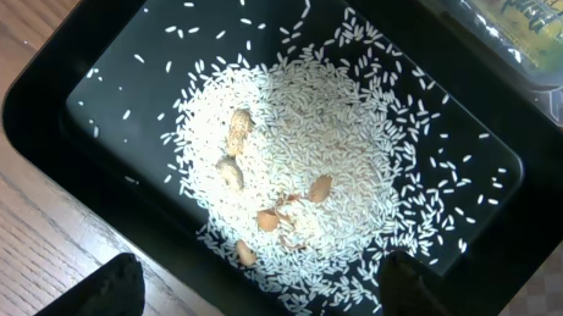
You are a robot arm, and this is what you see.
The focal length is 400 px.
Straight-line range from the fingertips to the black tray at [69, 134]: 18.1 cm.
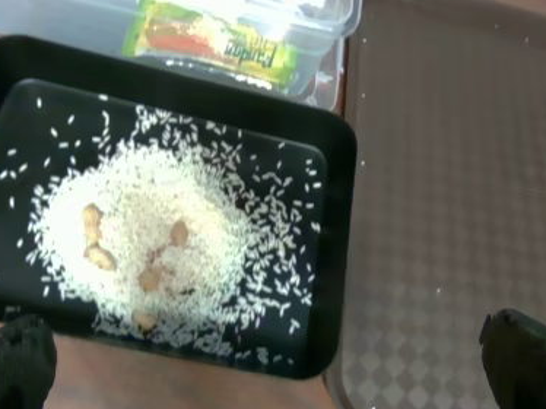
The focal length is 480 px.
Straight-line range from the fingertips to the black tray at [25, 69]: 33.2 cm.
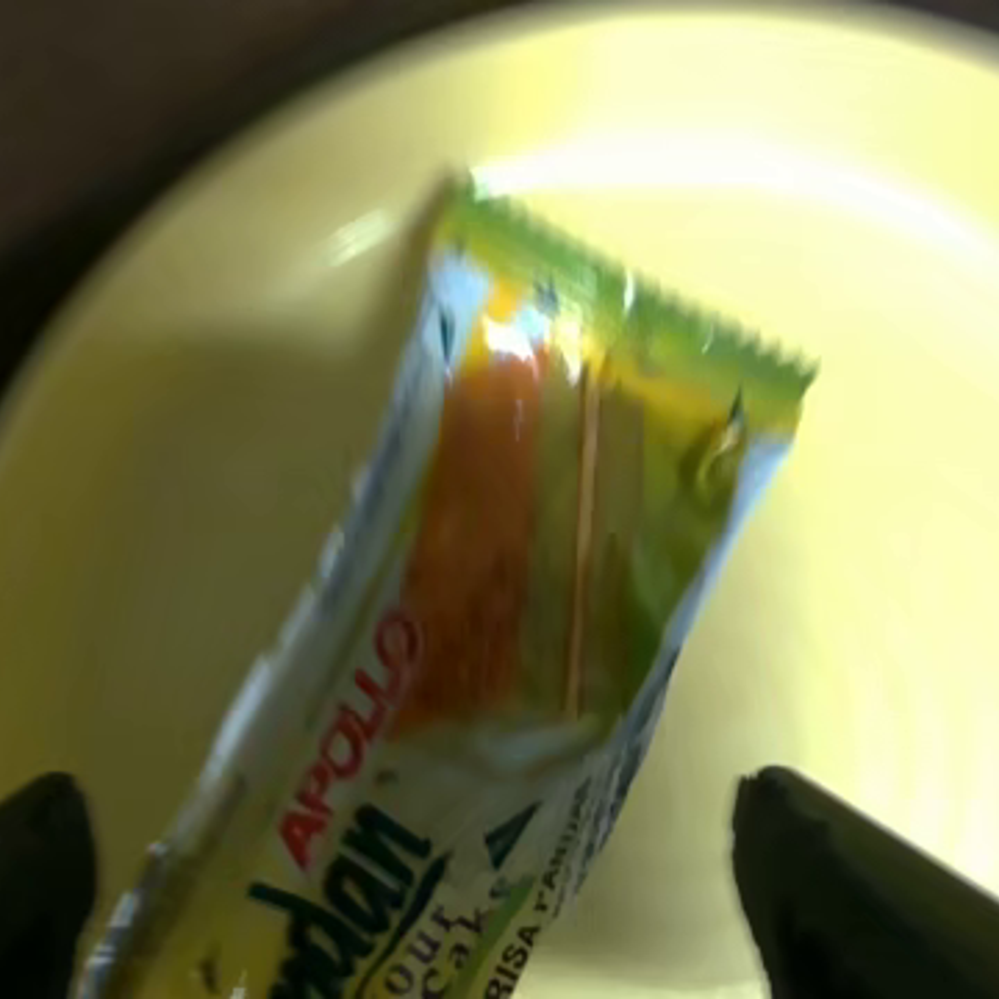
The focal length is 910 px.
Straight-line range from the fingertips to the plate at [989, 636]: 8.4 cm.
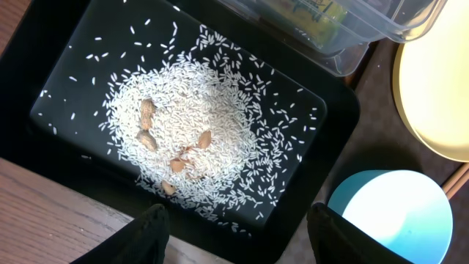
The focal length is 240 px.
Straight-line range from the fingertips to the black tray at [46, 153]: 20.3 cm.
